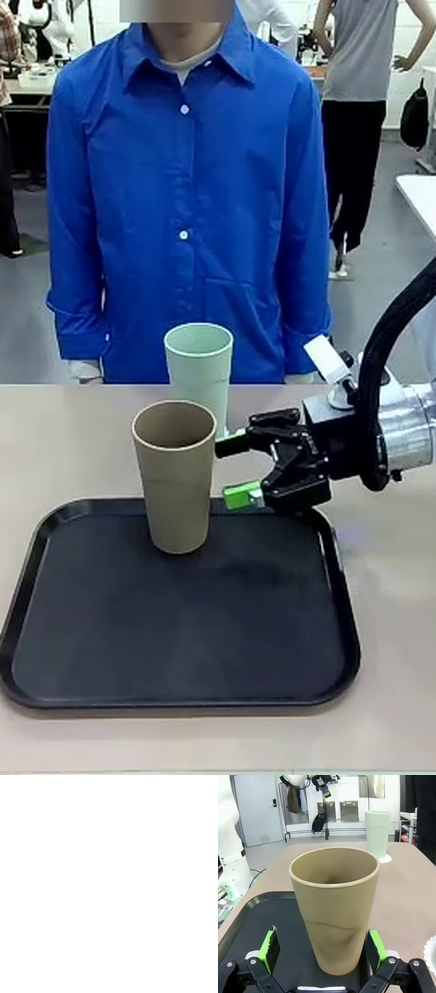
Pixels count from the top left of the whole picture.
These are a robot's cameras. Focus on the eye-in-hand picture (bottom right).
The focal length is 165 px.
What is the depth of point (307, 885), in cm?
12.7
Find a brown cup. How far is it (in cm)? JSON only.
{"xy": [333, 906], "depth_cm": 13.0}
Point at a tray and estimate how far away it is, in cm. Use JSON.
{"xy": [246, 931], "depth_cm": 30.1}
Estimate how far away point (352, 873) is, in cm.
18.7
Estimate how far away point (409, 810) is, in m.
3.041
